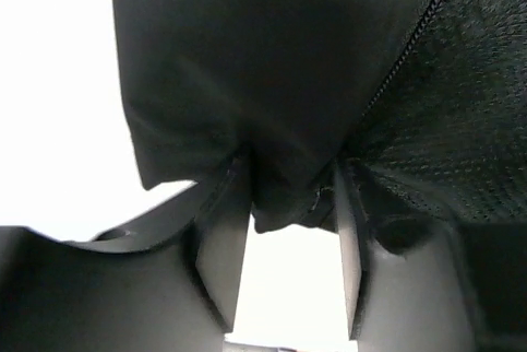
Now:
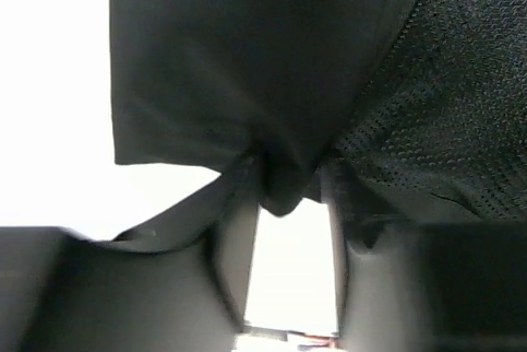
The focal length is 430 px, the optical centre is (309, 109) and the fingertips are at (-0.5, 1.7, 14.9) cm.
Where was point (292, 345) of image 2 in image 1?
out of view
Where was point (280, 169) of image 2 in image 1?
[268, 182]
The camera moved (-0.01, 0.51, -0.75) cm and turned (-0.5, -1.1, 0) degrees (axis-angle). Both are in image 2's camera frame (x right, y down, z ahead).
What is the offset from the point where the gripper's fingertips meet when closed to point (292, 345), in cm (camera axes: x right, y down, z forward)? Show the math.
Same point in image 1: out of view, so can't triangulate
Depth ≈ 27.0 cm
Right of the camera ≈ -1.0 cm
Down from the camera ≈ 15.0 cm
From the fingertips = (right, down, depth) − fingertips = (-1.0, 15.0, 27.0) − (-0.5, 1.7, 14.9) = (-0.5, 13.3, 12.1) cm
Is that point where the fingertips would close? no
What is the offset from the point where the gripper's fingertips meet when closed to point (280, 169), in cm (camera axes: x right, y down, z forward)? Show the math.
Same point in image 1: (268, 182)
Lens distortion: small
With the camera's turn undone = (268, 182) rotated by (0.5, 1.1, 0) degrees = (276, 178)
Parallax in y = 178 − 169 = 9 px, too small to triangulate
Depth ≈ 14.5 cm
Right of the camera = (x − centre x) × depth ÷ focal length = (280 − 309) × 14.5 ÷ 430 = -1.0 cm
Down from the camera = (y − centre y) × depth ÷ focal length = (169 − 109) × 14.5 ÷ 430 = 2.0 cm
From the fingertips = (right, down, depth) − fingertips = (-1.0, 2.0, 14.5) − (-0.5, 1.7, 14.9) = (-0.5, 0.3, -0.4) cm
Is that point where the fingertips would close? yes
